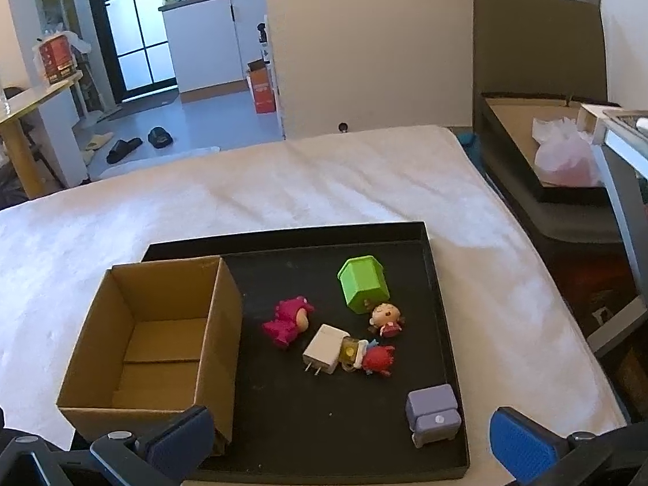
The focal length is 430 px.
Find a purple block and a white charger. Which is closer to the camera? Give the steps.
Purple block: pixel (432, 406), depth: about 38.0 cm
White charger: pixel (325, 350), depth: about 45.7 cm
Compare the depths: 38.0 < 45.7
Closer: purple block
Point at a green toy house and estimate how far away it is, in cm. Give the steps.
Position in the image: (363, 283)
Opposite edges: (355, 257), (371, 308)
Apparent size = sqrt((371 - 355)^2 + (308 - 257)^2) = 53 px
Physical size: about 6.5 cm
Distance = focal length * physical size / apparent size = 430 * 6.5 / 53 = 52.7 cm
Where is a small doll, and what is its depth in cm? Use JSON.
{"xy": [386, 319], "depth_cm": 47.4}
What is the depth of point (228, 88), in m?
2.61
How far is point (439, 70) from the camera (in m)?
1.63
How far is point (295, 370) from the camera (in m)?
0.46
